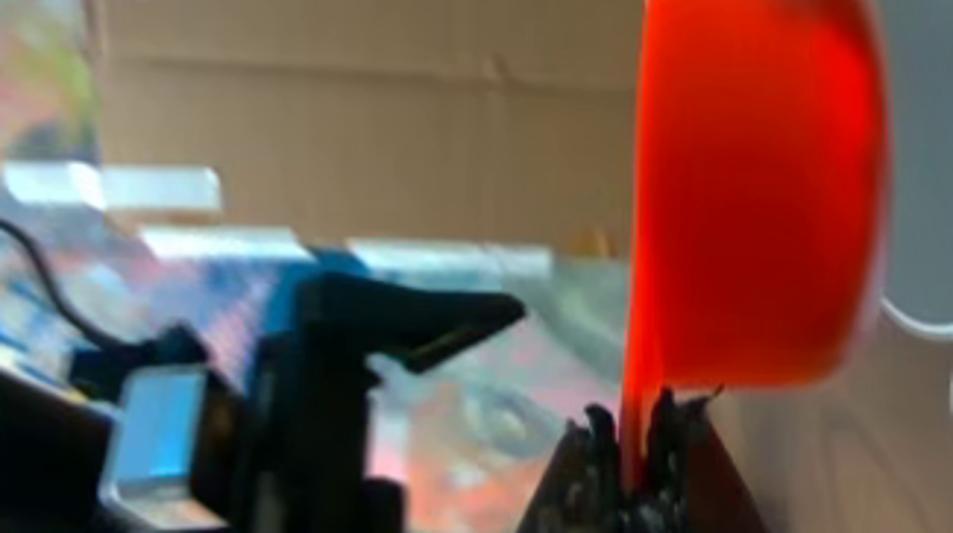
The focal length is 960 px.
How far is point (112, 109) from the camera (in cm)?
100.2
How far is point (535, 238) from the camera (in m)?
1.092
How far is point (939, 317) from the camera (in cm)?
19.8
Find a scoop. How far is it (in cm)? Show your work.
Location: (758, 200)
Opposite edges: (638, 205), (881, 217)
Size in pixels = √((881 − 638)² + (217 − 205)²) = 243 px
Actual size ≈ 2.5 cm
Depth = focal length × actual size / size in pixels = 960 × 2.5 / 243 = 9.9 cm
